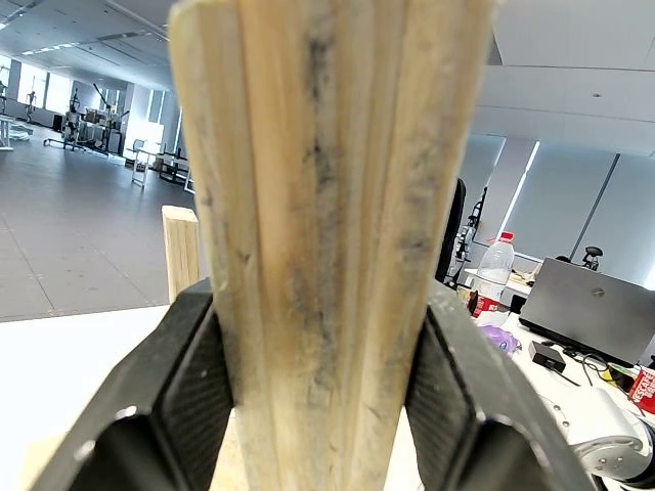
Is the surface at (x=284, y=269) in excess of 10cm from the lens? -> no
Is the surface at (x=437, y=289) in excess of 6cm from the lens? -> yes
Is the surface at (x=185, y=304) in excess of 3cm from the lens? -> yes
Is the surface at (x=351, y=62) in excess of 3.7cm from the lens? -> yes
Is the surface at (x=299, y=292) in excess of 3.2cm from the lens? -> yes
